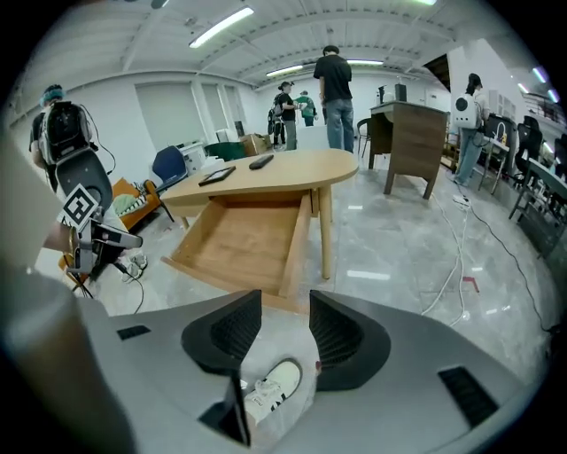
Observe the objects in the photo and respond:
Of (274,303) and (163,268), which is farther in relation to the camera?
(163,268)

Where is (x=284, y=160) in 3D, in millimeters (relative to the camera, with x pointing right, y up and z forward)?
(11, 266, 511)

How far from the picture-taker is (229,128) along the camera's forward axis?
3.66 meters

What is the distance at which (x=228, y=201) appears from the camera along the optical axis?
0.49 m

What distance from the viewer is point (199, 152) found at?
7.161 ft

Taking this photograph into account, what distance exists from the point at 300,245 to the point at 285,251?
69 millimetres

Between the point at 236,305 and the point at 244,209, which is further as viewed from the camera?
the point at 244,209

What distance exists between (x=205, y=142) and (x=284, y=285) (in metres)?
4.30

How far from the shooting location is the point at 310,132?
1.77m

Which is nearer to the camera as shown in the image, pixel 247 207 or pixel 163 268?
pixel 247 207

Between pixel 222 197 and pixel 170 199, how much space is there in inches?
10.56

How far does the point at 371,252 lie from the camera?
603 mm

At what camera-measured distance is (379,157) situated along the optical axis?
1.92 metres

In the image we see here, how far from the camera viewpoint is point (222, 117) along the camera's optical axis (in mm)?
3341

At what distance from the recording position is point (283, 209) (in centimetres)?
40.3

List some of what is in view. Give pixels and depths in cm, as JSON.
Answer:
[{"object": "drawer", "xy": [243, 241], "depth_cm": 36.6}]

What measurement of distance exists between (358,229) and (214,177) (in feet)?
2.64

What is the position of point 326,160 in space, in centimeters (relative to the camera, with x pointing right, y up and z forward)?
(15.2, 22.3, 41.8)
